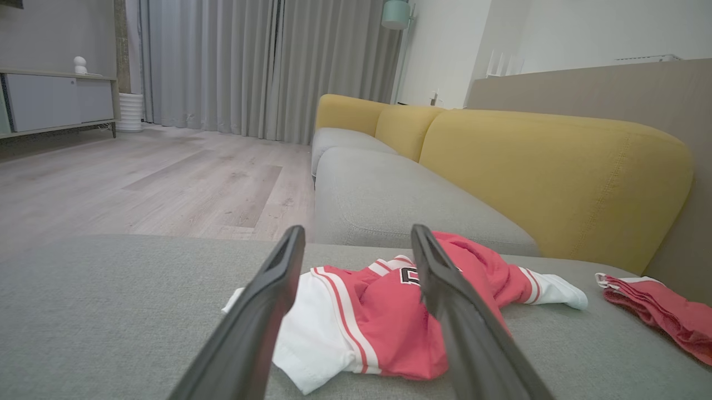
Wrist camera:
How far into the scene is pixel 219,29, counting from the camera? Answer: 290 cm
Along the viewing direction, how far away is pixel 270,158? Answer: 247 cm
distance from camera to pixel 345,56? Answer: 321 cm
Please tell me the depth of pixel 356,146 as seen from the camera. Answer: 167 cm
Estimate the camera's range to pixel 115,71. Answer: 236 cm
depth from camera for pixel 207,44 Answer: 293 cm
How far into the scene is pixel 578,80, counting from the camera? Answer: 104 cm
dist pixel 356,146 to pixel 219,29? Answer: 252 cm
